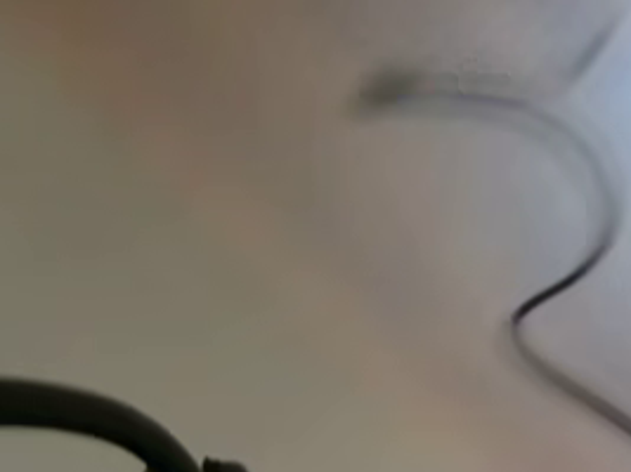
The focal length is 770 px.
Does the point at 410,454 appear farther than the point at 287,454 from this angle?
Yes

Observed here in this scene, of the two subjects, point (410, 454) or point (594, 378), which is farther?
point (410, 454)

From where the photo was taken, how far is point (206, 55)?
395mm

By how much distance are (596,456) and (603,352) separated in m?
0.17

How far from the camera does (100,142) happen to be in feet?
1.49

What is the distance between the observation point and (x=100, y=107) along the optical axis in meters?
0.46

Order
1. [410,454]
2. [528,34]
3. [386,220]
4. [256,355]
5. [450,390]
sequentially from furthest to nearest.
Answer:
[410,454] > [450,390] > [256,355] > [386,220] > [528,34]

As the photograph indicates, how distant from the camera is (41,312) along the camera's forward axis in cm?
42.0

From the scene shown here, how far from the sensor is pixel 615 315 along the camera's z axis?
46.5 centimetres

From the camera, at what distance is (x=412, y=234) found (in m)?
0.47

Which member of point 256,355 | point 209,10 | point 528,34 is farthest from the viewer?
point 256,355

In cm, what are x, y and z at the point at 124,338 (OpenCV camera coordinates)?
(-11.8, 6.3, 46.2)

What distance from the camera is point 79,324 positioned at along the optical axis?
0.44m

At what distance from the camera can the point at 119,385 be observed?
457 mm

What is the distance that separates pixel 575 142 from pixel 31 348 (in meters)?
0.30

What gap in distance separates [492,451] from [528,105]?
1.435 feet

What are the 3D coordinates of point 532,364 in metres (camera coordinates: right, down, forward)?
(0.145, 0.087, 0.552)

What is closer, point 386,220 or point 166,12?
point 166,12

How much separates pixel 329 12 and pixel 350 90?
0.158ft

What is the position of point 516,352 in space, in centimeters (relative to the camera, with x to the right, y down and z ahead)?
(13.2, 7.8, 54.4)

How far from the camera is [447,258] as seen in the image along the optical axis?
1.567 ft

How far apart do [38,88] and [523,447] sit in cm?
48.9

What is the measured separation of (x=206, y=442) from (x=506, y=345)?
0.21 metres
